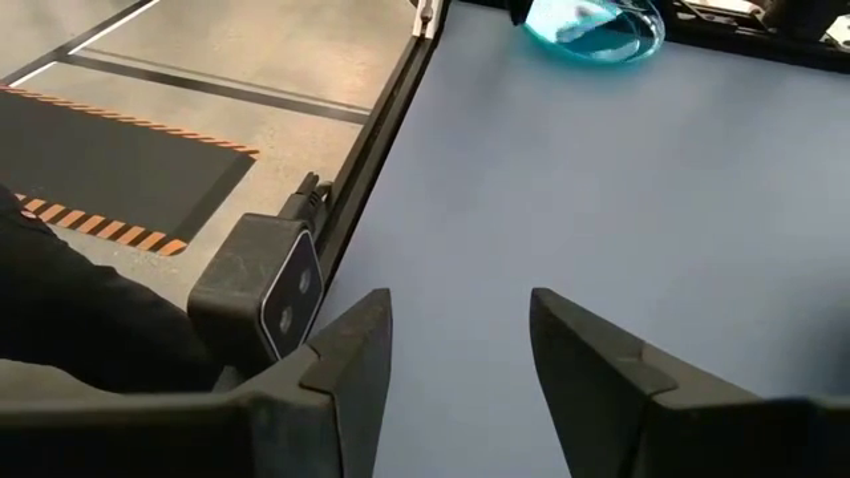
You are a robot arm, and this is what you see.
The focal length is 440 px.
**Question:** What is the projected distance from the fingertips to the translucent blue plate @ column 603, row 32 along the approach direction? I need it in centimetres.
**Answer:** 36.9

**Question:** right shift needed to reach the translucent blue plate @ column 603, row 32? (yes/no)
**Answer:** Yes.

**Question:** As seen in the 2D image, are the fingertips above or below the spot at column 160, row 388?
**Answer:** Above.

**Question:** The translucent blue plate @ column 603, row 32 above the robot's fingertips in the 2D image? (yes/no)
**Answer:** Yes.

